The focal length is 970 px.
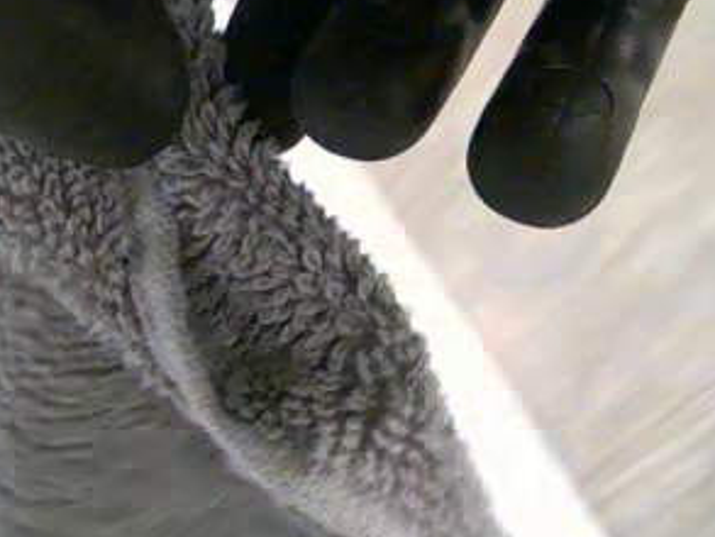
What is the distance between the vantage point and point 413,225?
0.738m

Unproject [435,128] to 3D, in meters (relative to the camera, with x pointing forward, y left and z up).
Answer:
(0.741, -0.058, 0.107)

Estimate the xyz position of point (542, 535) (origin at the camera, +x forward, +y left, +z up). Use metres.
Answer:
(0.575, -0.105, -0.153)

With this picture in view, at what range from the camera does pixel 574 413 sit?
2.101ft

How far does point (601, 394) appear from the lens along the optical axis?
0.632 meters

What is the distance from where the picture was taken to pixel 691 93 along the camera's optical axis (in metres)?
0.634

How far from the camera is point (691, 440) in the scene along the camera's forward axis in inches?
23.51

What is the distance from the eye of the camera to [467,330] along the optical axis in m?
0.696

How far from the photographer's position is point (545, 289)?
667mm

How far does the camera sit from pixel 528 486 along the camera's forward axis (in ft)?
1.993

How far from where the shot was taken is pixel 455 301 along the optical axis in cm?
70.5
